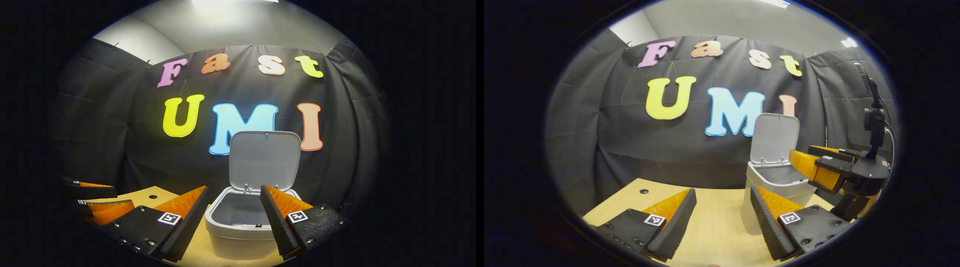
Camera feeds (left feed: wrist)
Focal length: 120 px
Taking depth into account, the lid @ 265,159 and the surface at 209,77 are 0.69 metres apart.
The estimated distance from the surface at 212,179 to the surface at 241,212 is 0.33 metres.
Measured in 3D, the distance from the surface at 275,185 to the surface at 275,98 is 0.51 metres.
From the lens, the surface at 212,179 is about 0.58 metres away.
